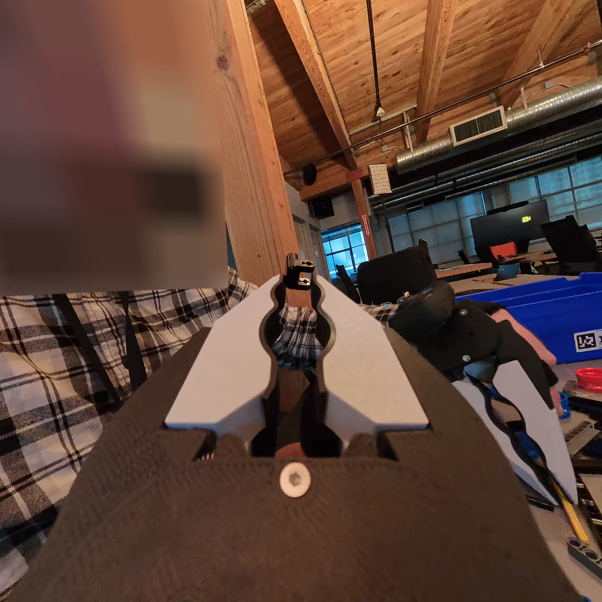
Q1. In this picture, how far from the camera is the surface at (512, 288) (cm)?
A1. 57.3

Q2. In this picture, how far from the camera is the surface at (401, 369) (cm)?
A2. 7.8

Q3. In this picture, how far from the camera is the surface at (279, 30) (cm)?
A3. 250.9

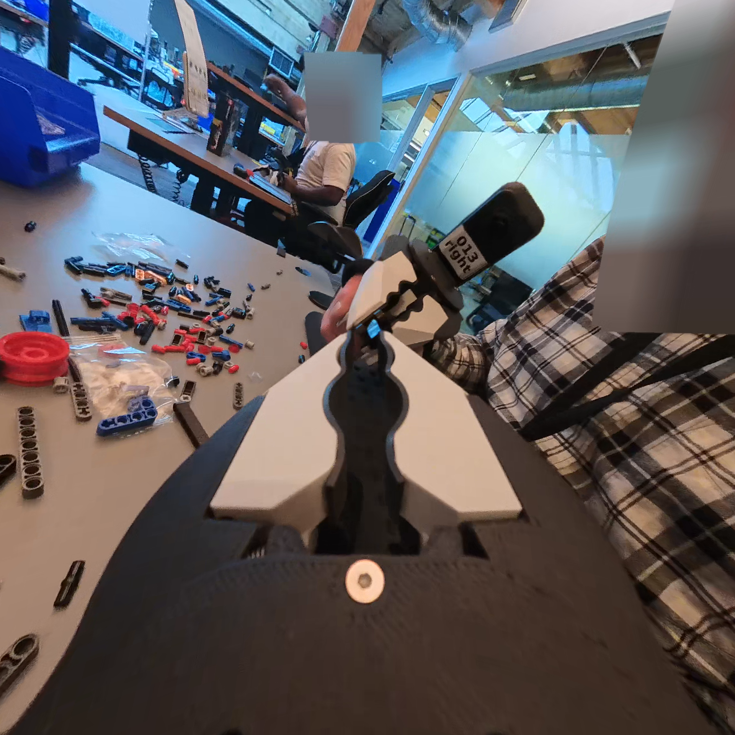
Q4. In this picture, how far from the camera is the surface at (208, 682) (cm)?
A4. 4.0

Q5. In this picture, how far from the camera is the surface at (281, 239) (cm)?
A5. 171.2

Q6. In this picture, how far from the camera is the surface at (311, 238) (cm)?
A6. 164.6

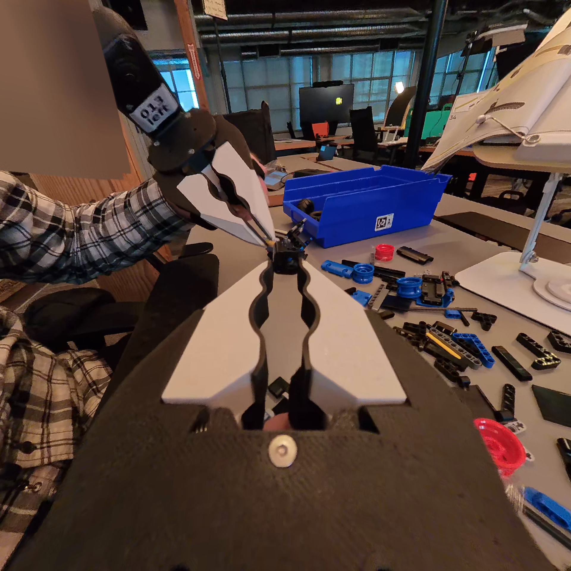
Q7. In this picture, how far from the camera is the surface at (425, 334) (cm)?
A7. 26.6

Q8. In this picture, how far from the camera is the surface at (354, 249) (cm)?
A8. 46.9

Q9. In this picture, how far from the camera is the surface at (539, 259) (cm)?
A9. 37.6

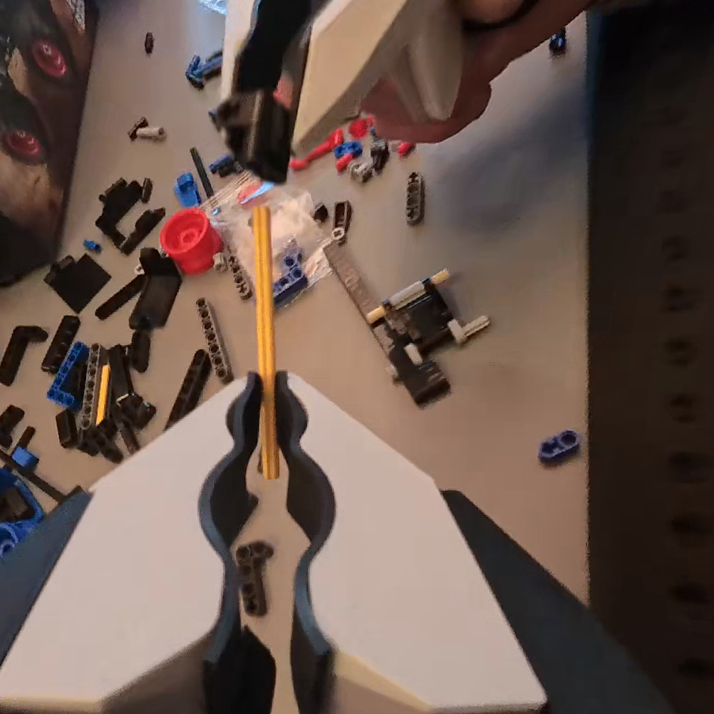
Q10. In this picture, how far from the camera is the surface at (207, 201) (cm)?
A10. 35.7

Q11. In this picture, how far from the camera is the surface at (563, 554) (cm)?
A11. 21.8

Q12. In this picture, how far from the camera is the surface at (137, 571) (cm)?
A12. 7.3

